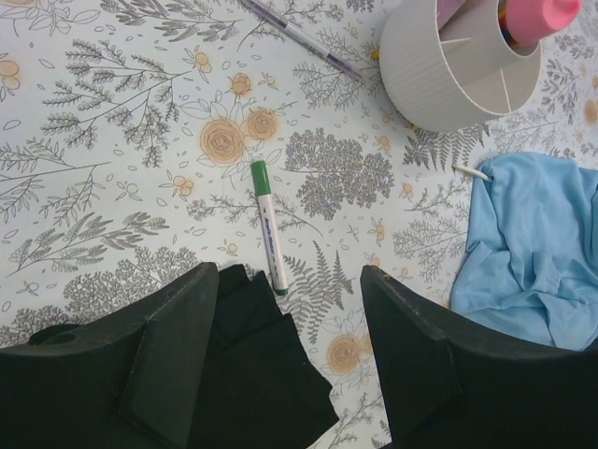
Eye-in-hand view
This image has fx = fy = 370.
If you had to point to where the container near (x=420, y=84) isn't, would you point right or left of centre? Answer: left
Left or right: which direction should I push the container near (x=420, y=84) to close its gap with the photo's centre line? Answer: left
